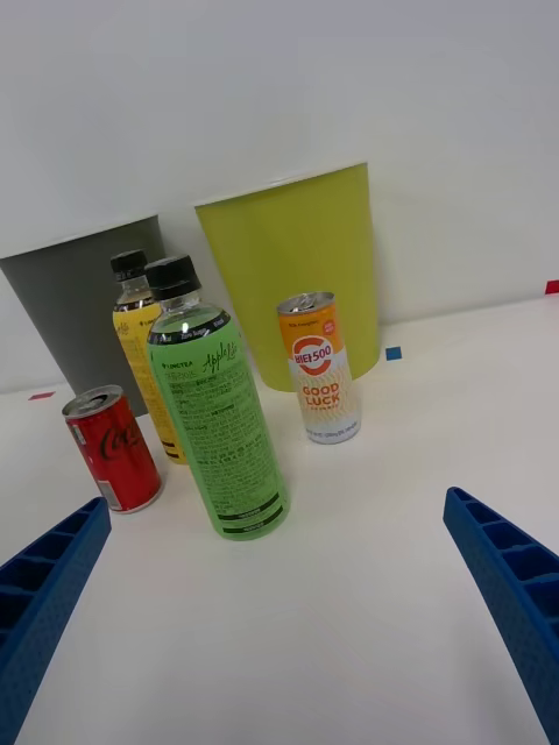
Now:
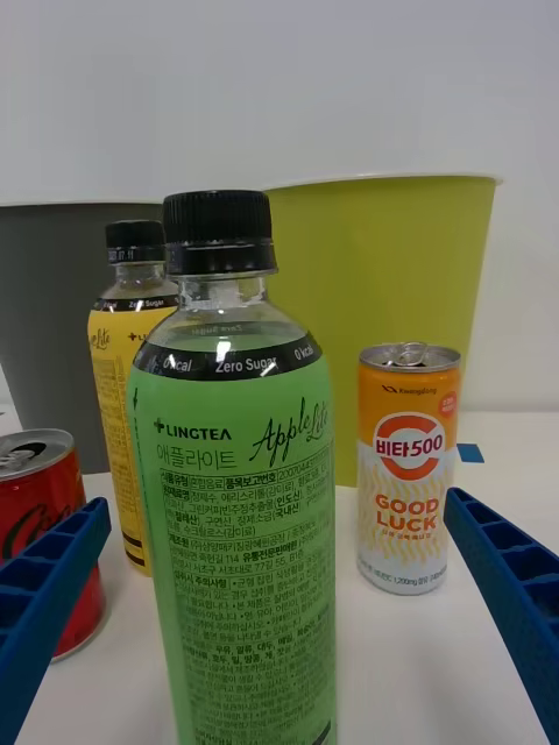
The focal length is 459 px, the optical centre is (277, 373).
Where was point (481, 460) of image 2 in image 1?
[400, 357]
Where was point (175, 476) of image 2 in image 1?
[175, 385]
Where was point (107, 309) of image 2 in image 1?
[123, 310]
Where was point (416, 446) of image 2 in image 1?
[315, 354]
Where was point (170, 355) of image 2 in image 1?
[162, 334]
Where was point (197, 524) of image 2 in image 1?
[189, 403]
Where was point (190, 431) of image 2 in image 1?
[176, 365]
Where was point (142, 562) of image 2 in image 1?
[176, 456]
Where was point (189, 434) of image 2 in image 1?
[176, 366]
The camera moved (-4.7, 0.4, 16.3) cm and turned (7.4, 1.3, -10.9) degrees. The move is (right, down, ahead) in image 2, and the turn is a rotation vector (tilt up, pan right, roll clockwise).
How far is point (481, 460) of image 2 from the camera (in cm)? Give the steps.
In image 1: (400, 357)
Lens distortion: small
Corrected for the turn = (400, 357) rotated by (-7.4, -1.3, 10.9) degrees = (385, 439)
Disparity in x = 385 − 481 = -96 px
Pixels from centre = 385 − 277 = 108 px
Depth = (focal length × move right − pixels from centre × move ahead) / disparity = (459 × (-4.7) − 108 × 16.3) / (-96) = (-2157.3 − 1760.4) / (-96) = -3917.7 / (-96) = 40.8 cm
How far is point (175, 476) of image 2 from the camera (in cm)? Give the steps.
In image 1: (175, 385)
Lens distortion: small
Corrected for the turn = (175, 385) rotated by (-7.4, -1.3, 10.9) degrees = (157, 424)
Disparity in y = 424 − 476 = -52 px
Pixels from centre = 424 − 373 = 51 px
Depth = (focal length × move down − pixels from centre × move ahead) / disparity = (459 × 0.4 − 51 × 16.3) / (-52) = (183.6 − 831.3) / (-52) = -647.7 / (-52) = 12.5 cm
